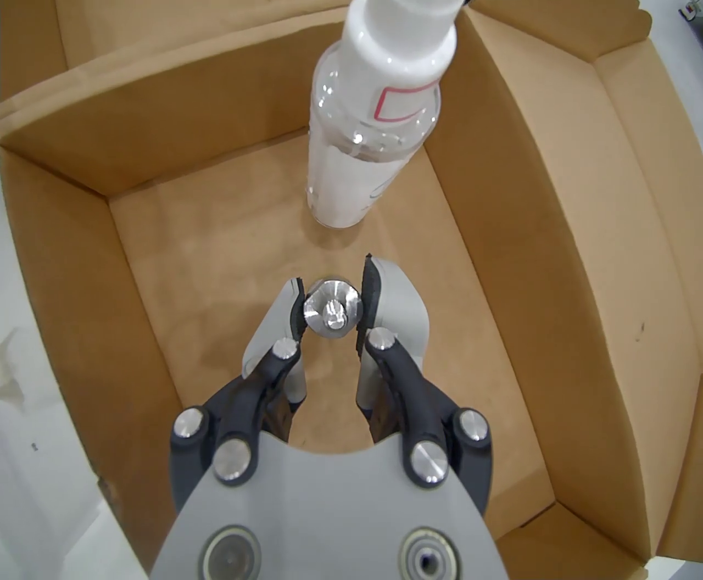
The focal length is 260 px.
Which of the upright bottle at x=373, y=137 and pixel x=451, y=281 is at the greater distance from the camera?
pixel x=451, y=281
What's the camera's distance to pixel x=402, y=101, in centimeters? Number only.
6.4
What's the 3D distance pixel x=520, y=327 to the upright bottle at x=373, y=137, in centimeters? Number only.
15.1
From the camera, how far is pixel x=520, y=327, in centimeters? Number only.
16.0
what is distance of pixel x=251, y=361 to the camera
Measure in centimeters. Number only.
8.7
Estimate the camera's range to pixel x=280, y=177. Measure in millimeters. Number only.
166
